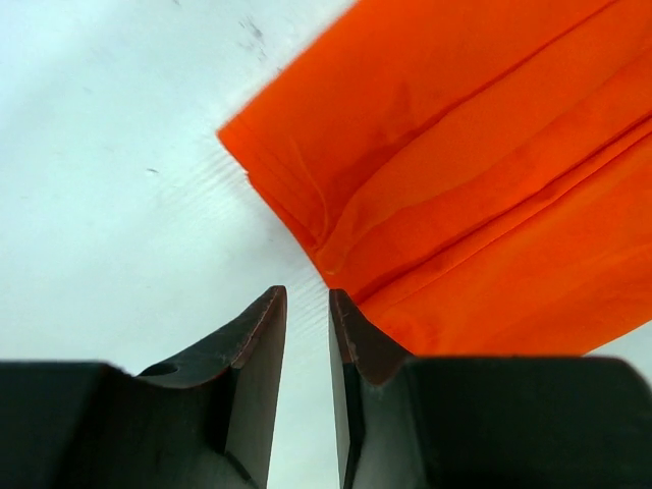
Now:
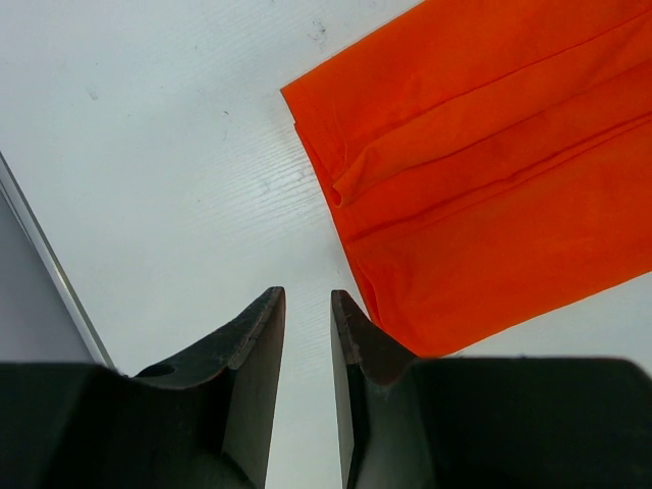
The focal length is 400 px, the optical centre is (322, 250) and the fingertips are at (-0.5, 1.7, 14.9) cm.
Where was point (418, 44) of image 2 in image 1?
[396, 33]
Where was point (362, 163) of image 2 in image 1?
[350, 214]
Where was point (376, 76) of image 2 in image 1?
[346, 91]
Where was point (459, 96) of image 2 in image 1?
[467, 100]
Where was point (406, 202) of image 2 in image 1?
[416, 244]
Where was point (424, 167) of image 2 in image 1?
[432, 198]
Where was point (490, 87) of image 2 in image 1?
[509, 79]
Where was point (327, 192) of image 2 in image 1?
[311, 252]
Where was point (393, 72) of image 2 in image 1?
[369, 80]
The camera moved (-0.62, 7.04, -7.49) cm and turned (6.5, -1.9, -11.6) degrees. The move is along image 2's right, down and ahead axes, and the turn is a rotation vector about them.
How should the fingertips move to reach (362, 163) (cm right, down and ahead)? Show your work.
Same point in image 1: (350, 214)
Lens distortion: small
Without the rotation = (350, 214) rotated by (-6.5, 1.9, 11.6) degrees = (365, 267)
Parallax in y = 267 - 163 = 104 px
Pixels from centre = 267 - 250 = 17 px
Depth = (focal length × move down - pixels from centre × move ahead) / parallax = (400 × 7.04 - 17 × (-7.49)) / 104 = (2816 - (-127.33)) / 104 = 2943.33 / 104 = 28.3 cm
Right of the camera = (x - centre x) × depth / focal length = (362 - 322) × 28.3 / 400 = 2.8 cm
Down from the camera = (y - centre y) × depth / focal length = (163 - 250) × 28.3 / 400 = -6.2 cm
Offset = (right, down, depth) - fingertips = (2.8, -6.2, 28.3) - (-0.5, 1.7, 14.9) = (3.3, -7.9, 13.4) cm
Between the fingers? no
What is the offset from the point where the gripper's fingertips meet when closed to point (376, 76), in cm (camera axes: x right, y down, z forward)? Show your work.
Same point in image 1: (346, 91)
Lens distortion: small
Without the rotation = (346, 91) rotated by (-6.5, 1.9, 11.6) degrees = (384, 150)
Parallax in y = 150 - 76 = 74 px
Pixels from centre = 150 - 250 = -100 px
Depth = (focal length × move down - pixels from centre × move ahead) / parallax = (400 × 7.04 - (-100) × (-7.49)) / 74 = (2816 - 749) / 74 = 2067 / 74 = 27.9 cm
Right of the camera = (x - centre x) × depth / focal length = (376 - 322) × 27.9 / 400 = 3.8 cm
Down from the camera = (y - centre y) × depth / focal length = (76 - 250) × 27.9 / 400 = -12.1 cm
Offset = (right, down, depth) - fingertips = (3.8, -12.1, 27.9) - (-0.5, 1.7, 14.9) = (4.3, -13.8, 13.0) cm
Between the fingers? no
